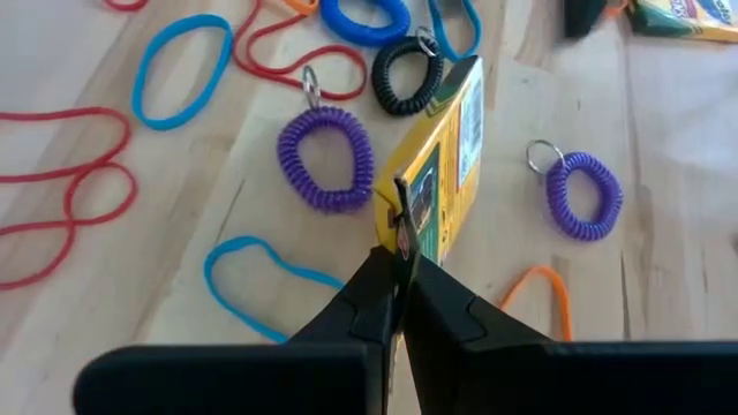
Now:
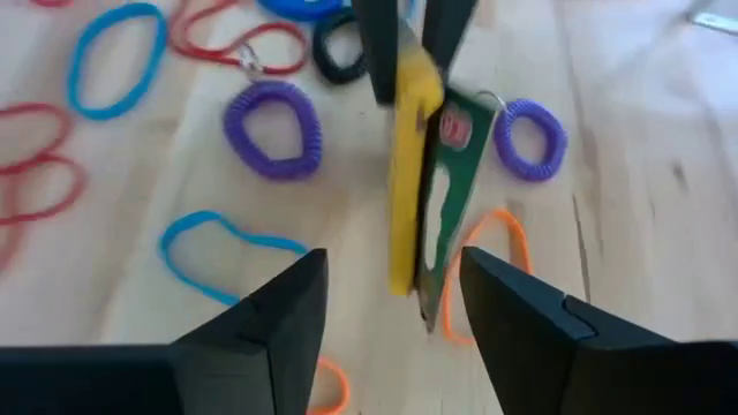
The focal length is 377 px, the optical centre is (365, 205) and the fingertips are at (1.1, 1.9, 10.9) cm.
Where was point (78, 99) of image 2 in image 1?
[142, 108]
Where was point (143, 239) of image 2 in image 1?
[188, 256]
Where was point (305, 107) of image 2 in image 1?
[359, 138]
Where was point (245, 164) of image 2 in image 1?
[294, 191]
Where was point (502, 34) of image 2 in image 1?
[562, 78]
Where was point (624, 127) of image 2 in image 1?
[682, 187]
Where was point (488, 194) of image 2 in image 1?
[533, 247]
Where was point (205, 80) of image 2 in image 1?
[265, 99]
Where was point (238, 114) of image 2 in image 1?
[292, 139]
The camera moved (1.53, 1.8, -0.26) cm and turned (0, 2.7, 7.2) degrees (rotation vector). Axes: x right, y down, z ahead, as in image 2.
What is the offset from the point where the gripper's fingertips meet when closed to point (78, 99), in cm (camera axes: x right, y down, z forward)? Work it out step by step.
Match in image 1: (142, 108)
Lens distortion: small
Corrected for the turn = (142, 108) rotated by (0, -2.7, -7.2) degrees = (106, 136)
Parallax in y = 136 - 99 = 37 px
Pixels from centre = 136 - 205 = -69 px
Depth = (focal length * move down - pixels from centre * move ahead) / parallax = (377 * 1.8 - (-69) * (-0.26)) / 37 = (678.6 - 17.94) / 37 = 660.66 / 37 = 17.9 cm
Right of the camera ~ -13.8 cm
Down from the camera ~ -5.1 cm
Offset = (right, down, depth) - fingertips = (-13.8, -5.1, 17.9) - (1.1, 1.9, 10.9) = (-14.9, -7.0, 7.0) cm
Would the fingertips close on that exact spot? no
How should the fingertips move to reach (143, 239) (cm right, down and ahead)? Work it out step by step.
Match in image 1: (188, 256)
Lens distortion: small
Corrected for the turn = (188, 256) rotated by (0, -2.7, -7.2) degrees = (174, 281)
Parallax in y = 281 - 239 = 42 px
Pixels from centre = 281 - 205 = 76 px
Depth = (focal length * move down - pixels from centre * move ahead) / parallax = (377 * 1.8 - 76 * (-0.26)) / 42 = (678.6 - (-19.76)) / 42 = 698.36 / 42 = 16.6 cm
Right of the camera = (x - centre x) * depth / focal length = (143 - 365) * 16.6 / 377 = -9.8 cm
Down from the camera = (y - centre y) * depth / focal length = (239 - 205) * 16.6 / 377 = 1.5 cm
Offset = (right, down, depth) - fingertips = (-9.8, 1.5, 16.6) - (1.1, 1.9, 10.9) = (-10.9, -0.4, 5.7) cm
Would the fingertips close on that exact spot? no
